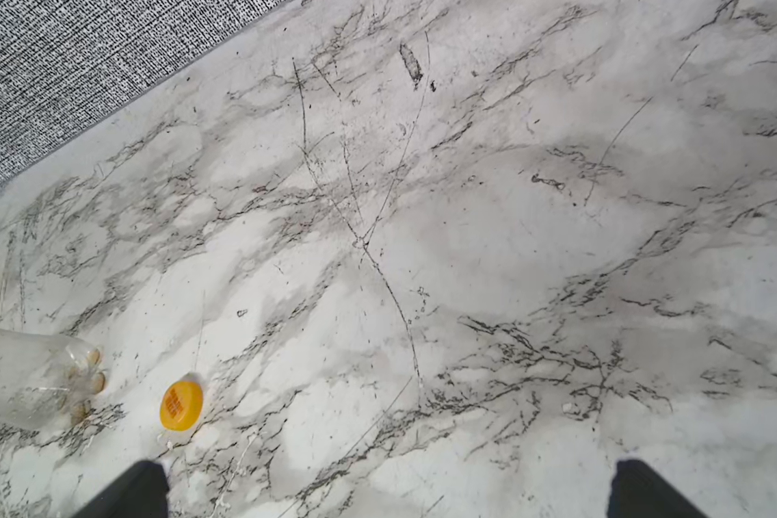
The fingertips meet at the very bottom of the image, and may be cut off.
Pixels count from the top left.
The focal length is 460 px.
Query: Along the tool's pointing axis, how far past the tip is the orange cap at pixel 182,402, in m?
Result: 0.156 m.
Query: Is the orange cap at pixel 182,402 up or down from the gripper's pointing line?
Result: Down.
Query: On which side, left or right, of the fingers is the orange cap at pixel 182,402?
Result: Left.
